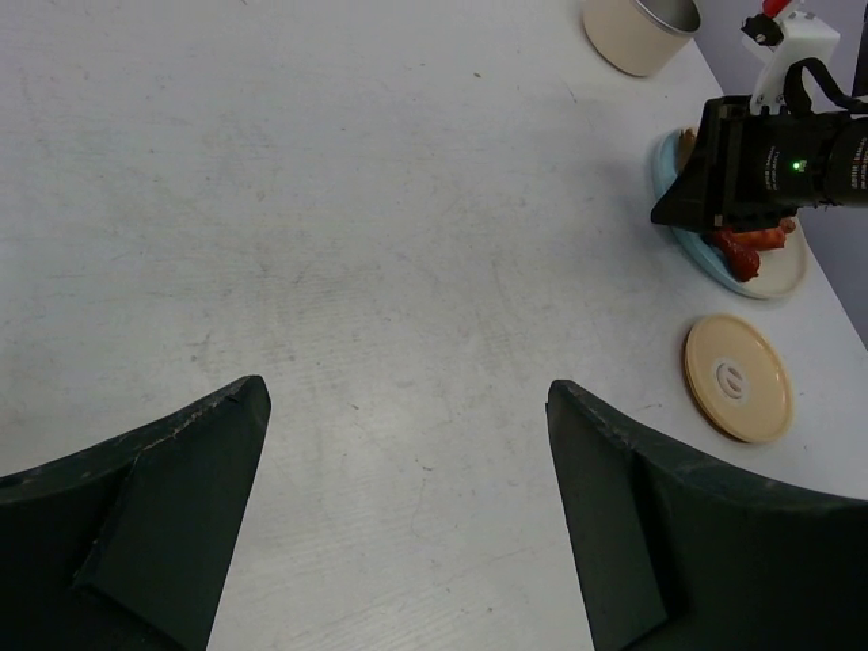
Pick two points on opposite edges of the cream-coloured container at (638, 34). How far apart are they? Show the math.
Physical size ≈ 10.1 cm
Edges: (589, 38), (689, 38)
Apparent size = 689 - 589 = 100 px
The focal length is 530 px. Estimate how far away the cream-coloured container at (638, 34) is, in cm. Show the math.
Distance from the camera = focal length × physical size / apparent size = 530 × 10.1 / 100 = 53.5 cm
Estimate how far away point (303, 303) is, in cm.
33.1
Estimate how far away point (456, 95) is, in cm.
46.2
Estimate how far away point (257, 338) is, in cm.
31.1
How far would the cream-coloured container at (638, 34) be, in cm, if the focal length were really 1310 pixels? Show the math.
Distance from the camera = focal length × physical size / apparent size = 1310 × 10.1 / 100 = 132.3 cm
